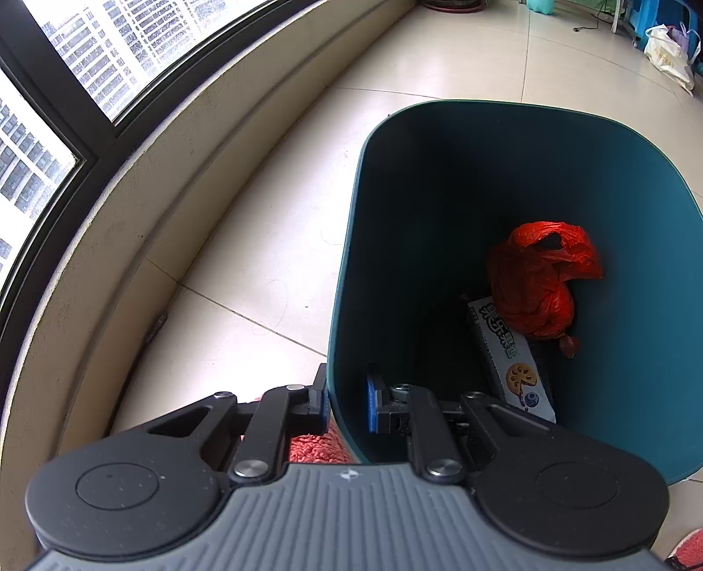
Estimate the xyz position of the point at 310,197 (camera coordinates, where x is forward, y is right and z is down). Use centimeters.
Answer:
(52.9, -6.5, -15.9)

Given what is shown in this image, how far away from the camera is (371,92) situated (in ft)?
2.07

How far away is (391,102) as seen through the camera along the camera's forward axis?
601mm

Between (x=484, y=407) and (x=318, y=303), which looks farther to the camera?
(x=318, y=303)

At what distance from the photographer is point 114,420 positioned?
17.06 inches

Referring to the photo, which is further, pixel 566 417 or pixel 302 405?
pixel 566 417

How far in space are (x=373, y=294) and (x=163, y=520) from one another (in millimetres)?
136

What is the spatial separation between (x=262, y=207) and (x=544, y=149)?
0.48 m

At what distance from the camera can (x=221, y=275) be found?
19.75 inches

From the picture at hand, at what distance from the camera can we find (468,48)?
67.9 centimetres

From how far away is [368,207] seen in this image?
0.15m

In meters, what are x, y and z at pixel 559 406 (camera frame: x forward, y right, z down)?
(0.253, 0.202, 0.110)

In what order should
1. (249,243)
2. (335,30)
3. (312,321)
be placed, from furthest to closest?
1. (335,30)
2. (249,243)
3. (312,321)

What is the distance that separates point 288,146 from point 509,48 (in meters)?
0.73

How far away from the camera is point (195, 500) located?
47 millimetres

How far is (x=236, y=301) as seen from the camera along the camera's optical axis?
0.47 m

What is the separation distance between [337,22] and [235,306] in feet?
2.34

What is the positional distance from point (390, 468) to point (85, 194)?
50.1 cm

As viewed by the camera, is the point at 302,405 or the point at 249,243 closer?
the point at 302,405

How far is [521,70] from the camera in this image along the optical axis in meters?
0.61

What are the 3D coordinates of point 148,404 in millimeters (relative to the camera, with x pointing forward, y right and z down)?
(434, -327, 182)

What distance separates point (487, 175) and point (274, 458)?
19.9 cm

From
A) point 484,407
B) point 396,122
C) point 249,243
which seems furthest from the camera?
point 249,243
